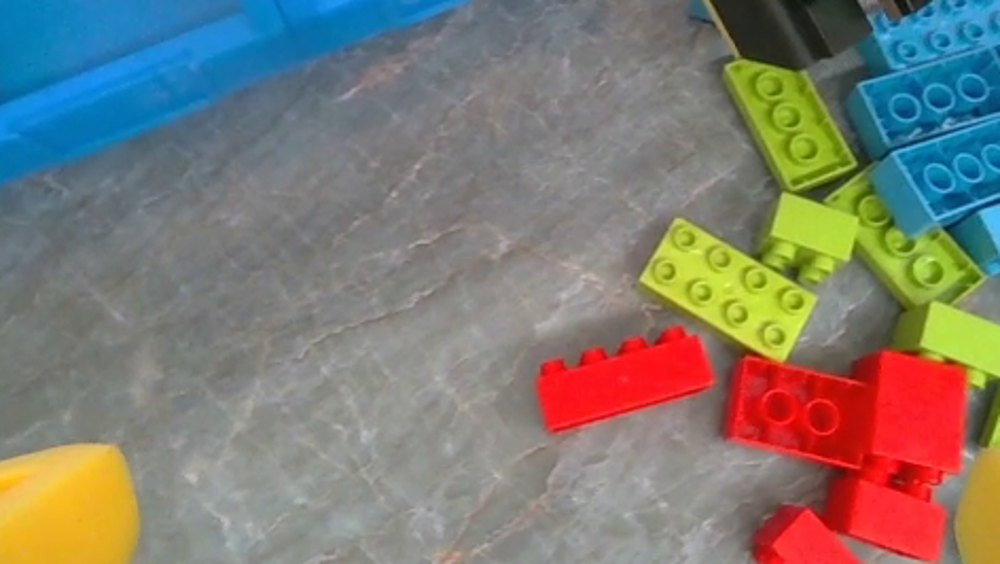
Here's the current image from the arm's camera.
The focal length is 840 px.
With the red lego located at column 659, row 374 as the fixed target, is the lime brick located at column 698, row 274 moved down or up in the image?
down
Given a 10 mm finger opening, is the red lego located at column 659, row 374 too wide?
yes
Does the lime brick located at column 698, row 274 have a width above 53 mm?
no
